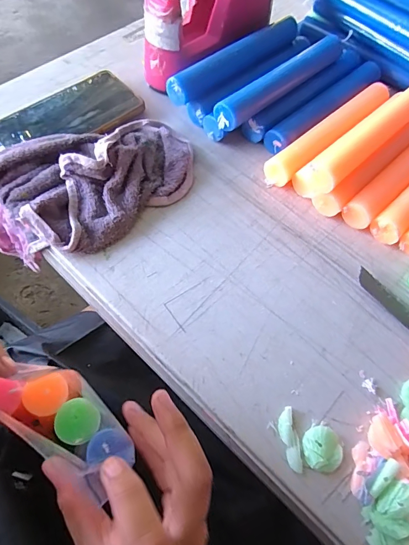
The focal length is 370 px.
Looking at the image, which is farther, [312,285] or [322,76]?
[322,76]

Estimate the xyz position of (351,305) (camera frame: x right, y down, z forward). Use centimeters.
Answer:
(13.0, 3.0, 33.1)

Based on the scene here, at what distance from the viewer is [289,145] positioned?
0.393m

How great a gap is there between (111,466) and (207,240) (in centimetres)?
21.5

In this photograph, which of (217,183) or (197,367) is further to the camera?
(217,183)

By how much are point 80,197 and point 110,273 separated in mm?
79

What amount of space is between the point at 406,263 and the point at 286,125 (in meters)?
0.189

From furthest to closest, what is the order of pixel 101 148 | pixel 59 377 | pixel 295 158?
pixel 295 158 → pixel 101 148 → pixel 59 377

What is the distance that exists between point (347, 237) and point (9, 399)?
1.047 feet

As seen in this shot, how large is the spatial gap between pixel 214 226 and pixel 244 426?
180 millimetres

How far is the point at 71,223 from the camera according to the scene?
33.1 cm

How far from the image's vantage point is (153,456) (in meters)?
0.255

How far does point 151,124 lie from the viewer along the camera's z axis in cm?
40.2

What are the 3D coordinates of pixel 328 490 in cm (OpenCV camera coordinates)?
(8.8, 15.5, 26.5)

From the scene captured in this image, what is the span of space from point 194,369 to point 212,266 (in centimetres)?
9.5

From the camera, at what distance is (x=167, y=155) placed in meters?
0.376

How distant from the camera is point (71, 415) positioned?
0.246m

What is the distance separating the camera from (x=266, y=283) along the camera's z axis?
0.335 metres

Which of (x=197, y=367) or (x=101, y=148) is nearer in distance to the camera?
(x=197, y=367)

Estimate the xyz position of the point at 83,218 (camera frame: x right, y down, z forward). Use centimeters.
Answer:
(-10.9, -4.9, 33.8)

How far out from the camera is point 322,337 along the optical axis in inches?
12.41

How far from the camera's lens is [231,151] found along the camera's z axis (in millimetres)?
413

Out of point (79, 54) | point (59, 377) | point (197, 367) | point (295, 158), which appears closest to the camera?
point (59, 377)
